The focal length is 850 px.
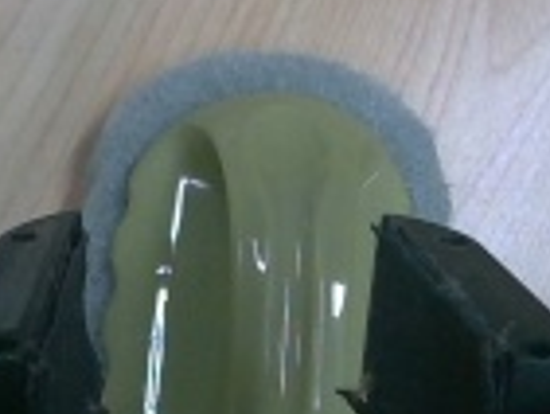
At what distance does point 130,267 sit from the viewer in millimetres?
169

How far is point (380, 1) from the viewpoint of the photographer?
214mm

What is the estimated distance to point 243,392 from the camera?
0.511 ft

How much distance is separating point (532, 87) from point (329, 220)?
0.080 metres

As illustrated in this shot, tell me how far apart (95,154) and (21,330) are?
0.125m

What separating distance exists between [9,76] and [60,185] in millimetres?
29

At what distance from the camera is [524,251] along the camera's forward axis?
0.210m

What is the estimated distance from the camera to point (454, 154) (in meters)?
0.211

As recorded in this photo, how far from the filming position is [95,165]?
0.183 meters

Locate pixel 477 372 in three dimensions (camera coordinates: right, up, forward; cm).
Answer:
(1.8, -1.5, 8.0)

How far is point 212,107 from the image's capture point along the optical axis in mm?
172

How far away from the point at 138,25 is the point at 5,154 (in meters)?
0.045

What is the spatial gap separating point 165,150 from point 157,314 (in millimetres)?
33

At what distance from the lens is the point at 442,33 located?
8.48 inches

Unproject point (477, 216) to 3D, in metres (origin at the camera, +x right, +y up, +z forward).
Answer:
(0.047, -0.003, 0.210)

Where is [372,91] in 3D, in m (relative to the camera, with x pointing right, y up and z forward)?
(0.020, 0.025, 0.189)

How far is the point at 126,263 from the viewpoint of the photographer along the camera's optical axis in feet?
0.555
